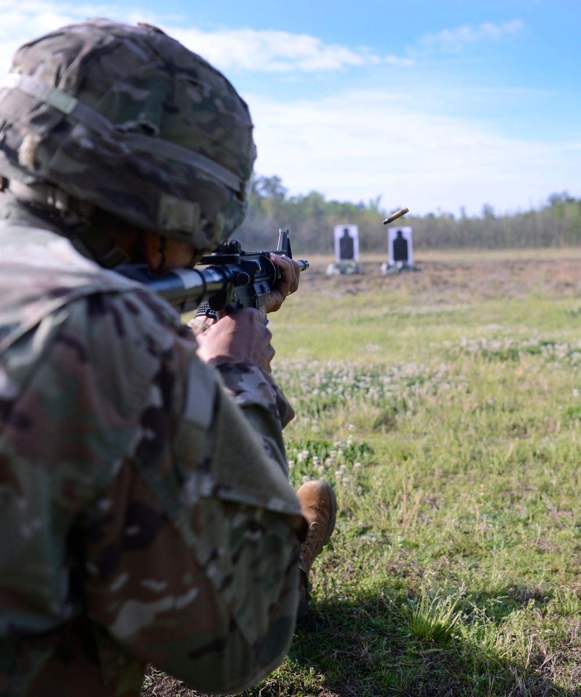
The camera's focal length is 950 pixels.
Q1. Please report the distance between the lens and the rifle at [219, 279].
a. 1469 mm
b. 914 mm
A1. a.

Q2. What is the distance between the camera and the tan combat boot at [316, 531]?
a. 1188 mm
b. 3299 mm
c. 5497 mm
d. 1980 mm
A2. d.

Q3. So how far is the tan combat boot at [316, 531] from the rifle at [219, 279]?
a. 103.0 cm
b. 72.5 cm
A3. b.

